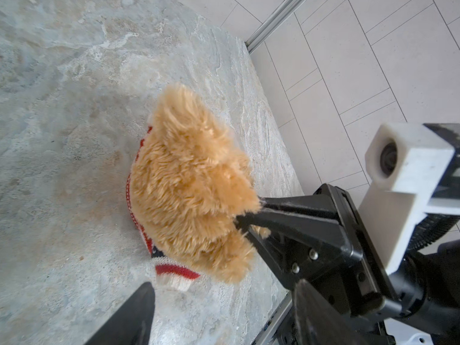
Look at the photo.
For this image, determine the depth of the fur. Answer in a sentence. Relative to the camera, the fur sits at a depth of 13.8 centimetres.
How broad is the fur? Answer in a sentence. Measured across, the fur comes to 9.2 centimetres.
